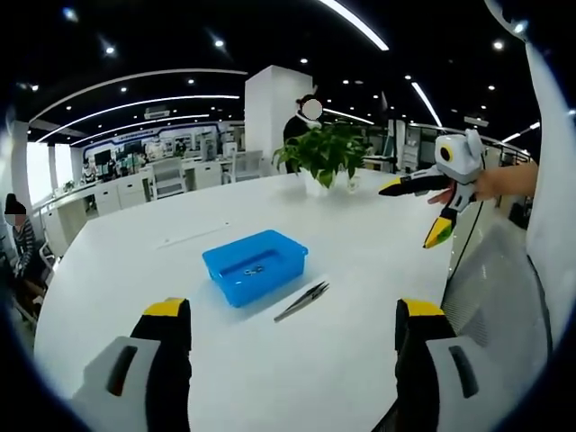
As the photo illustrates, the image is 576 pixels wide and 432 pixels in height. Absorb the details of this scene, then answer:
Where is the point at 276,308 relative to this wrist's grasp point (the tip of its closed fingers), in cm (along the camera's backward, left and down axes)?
(-15.8, 2.7, 8.6)

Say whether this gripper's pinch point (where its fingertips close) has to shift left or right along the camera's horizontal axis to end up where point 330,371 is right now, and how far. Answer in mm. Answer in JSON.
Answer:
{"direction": "right", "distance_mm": 43}

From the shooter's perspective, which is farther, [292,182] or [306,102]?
[306,102]

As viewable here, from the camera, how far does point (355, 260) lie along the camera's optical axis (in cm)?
39.2

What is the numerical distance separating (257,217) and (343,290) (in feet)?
1.296

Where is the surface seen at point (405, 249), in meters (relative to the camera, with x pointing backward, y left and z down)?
(-0.417, -0.290, 0.085)

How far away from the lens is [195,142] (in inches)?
201.75

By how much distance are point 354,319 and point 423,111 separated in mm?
5870

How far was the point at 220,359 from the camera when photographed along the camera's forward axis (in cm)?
17.8

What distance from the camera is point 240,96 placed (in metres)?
4.258

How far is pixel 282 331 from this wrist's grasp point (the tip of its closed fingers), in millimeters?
154

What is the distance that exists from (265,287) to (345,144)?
2.102ft

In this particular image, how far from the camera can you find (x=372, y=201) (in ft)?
2.622

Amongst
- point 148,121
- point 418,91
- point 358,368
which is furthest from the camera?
point 148,121

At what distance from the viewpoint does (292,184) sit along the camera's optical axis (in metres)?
1.104

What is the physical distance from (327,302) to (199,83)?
494.7 cm

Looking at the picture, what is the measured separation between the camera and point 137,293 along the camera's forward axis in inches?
10.03

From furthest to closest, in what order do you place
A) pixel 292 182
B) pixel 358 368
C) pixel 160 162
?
pixel 160 162
pixel 292 182
pixel 358 368

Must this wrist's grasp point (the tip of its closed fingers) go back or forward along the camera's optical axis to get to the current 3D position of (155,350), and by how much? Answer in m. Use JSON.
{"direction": "back", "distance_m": 0.069}

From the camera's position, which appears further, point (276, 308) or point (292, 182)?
point (292, 182)

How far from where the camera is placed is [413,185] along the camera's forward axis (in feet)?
0.923

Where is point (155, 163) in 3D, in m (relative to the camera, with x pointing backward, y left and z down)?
(-1.904, 1.746, -0.680)

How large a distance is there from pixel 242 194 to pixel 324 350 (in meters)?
0.799

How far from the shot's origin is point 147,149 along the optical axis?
4.117 meters

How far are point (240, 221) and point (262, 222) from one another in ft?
0.235

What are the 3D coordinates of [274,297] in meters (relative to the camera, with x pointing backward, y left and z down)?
(-0.295, 0.028, 0.135)

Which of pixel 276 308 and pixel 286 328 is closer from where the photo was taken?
pixel 286 328
